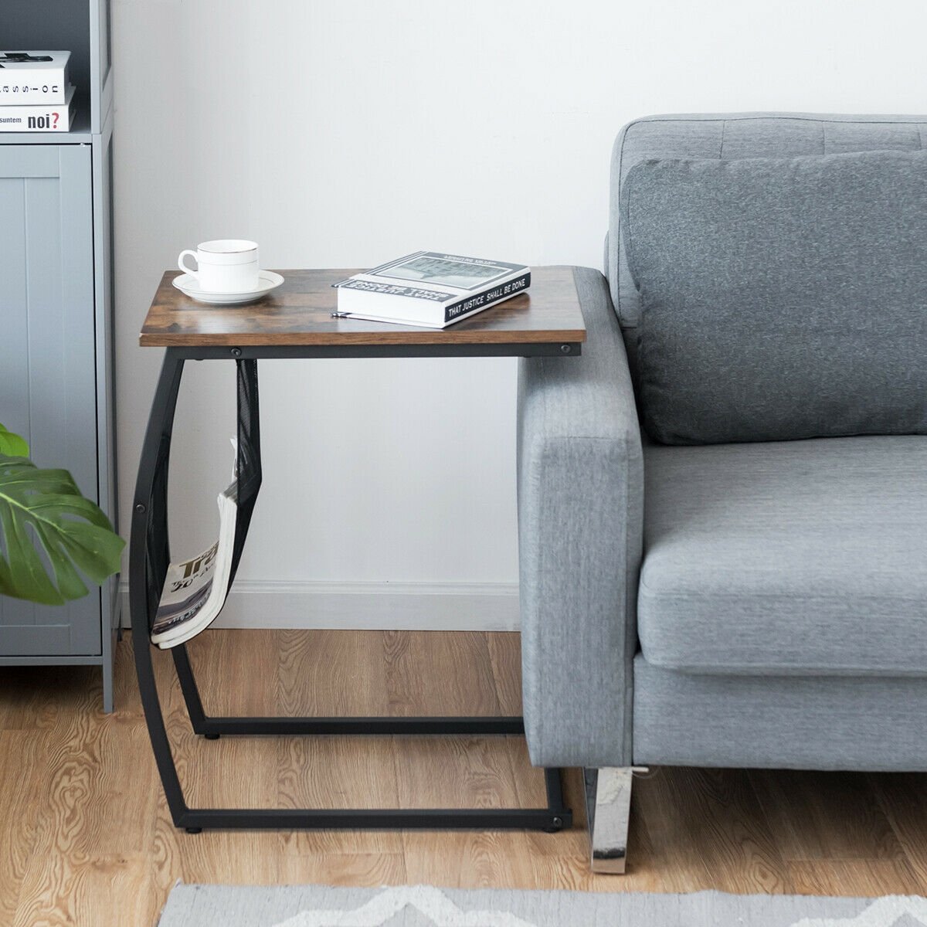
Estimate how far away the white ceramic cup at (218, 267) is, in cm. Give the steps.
Edges: (177, 266), (258, 266)
Physical span ≈ 10.6 cm
Span in pixels = 258 - 177 = 81 px
Focal length ≈ 2790 px
Depth = focal length · physical span / span in pixels = 2790 · 10.6 / 81 = 365.1 cm
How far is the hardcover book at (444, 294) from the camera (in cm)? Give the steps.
Edges: (335, 314), (530, 272)
Physical span ≈ 25.7 cm
Span in pixels = √((530 - 335)² + (314 - 272)²) = 199 px
Depth = focal length · physical span / span in pixels = 2790 · 25.7 / 199 = 360.3 cm
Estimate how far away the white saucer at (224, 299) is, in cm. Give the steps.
Edges: (172, 285), (284, 280)
Physical span ≈ 14.7 cm
Span in pixels = √((284 - 172)² + (285 - 280)²) = 112 px
Depth = focal length · physical span / span in pixels = 2790 · 14.7 / 112 = 366.2 cm
